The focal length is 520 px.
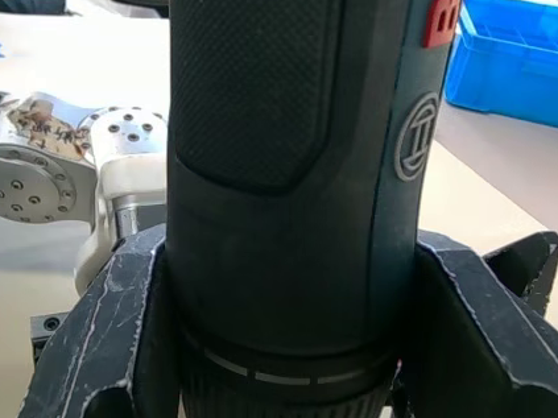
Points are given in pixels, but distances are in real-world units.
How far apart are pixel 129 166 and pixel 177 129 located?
14.5 cm

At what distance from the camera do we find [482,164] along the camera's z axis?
0.485 m

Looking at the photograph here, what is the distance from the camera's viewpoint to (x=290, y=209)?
0.062 metres

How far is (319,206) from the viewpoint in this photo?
62 millimetres

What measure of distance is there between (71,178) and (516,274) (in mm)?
196

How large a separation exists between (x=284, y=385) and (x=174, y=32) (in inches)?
1.94

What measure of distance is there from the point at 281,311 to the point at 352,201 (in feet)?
0.059

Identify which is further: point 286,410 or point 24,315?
point 24,315

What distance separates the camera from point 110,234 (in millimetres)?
197

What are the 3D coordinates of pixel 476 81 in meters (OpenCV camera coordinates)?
(0.214, -0.139, 0.569)

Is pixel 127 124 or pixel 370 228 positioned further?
pixel 127 124

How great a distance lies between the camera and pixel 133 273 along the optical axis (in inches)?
2.82

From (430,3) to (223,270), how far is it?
0.041 meters

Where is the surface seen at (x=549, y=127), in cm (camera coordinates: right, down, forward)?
(30.5, -9.3, 60.0)

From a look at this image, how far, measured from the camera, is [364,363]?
0.246 feet

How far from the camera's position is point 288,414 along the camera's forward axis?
75 millimetres

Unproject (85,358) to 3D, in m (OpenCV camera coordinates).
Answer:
(-0.022, 0.017, 0.059)

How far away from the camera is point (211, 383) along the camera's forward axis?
0.077 m

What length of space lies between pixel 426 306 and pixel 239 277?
27 mm

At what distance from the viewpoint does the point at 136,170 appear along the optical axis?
20.1cm

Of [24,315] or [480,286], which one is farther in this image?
[24,315]
